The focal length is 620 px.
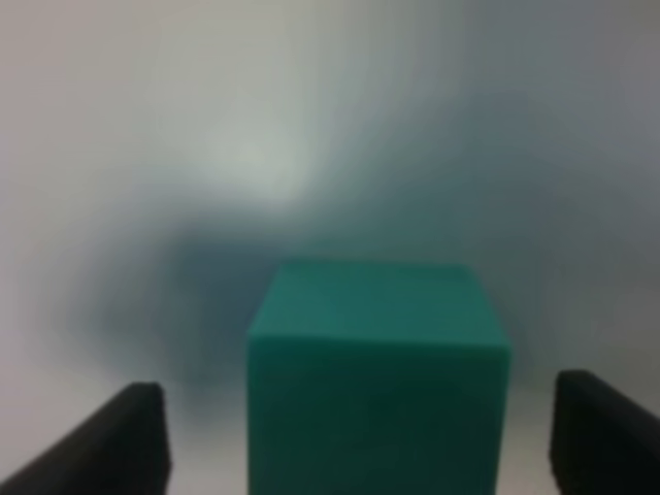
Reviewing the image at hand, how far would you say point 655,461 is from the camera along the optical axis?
0.08 m

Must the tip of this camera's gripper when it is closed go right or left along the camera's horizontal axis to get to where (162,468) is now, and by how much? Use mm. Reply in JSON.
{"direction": "left", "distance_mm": 35}

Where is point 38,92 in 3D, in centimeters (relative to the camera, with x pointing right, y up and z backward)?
(-6.7, 3.7, -14.5)

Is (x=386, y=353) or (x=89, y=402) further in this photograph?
(x=89, y=402)

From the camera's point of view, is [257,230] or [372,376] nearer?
[372,376]

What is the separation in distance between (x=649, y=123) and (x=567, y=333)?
0.164 feet

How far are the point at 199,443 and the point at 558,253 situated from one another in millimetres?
102

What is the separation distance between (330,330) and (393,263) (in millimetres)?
43

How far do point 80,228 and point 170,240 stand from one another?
2.2 centimetres

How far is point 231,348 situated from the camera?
0.16 meters

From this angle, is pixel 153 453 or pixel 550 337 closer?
pixel 153 453

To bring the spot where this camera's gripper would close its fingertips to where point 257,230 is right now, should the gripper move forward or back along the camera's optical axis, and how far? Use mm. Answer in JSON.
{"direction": "forward", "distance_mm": 28}

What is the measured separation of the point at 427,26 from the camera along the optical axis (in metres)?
0.13

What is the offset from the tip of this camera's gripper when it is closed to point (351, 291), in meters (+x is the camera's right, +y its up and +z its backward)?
(0.000, 0.022, -0.008)

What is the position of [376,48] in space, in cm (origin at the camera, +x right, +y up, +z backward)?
(1.1, 4.4, -13.4)

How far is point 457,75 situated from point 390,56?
1.5 cm

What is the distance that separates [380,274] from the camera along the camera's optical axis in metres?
0.14

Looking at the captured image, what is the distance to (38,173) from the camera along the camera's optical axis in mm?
150

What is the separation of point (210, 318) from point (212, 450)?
0.04 m

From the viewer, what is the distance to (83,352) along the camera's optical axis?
161mm

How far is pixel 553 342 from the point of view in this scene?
0.15 metres

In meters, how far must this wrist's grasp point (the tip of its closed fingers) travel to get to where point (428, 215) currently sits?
0.05

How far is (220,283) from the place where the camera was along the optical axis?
0.15m

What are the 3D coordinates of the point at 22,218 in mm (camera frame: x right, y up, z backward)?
(-75, 8, -154)

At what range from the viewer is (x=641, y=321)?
0.473 ft
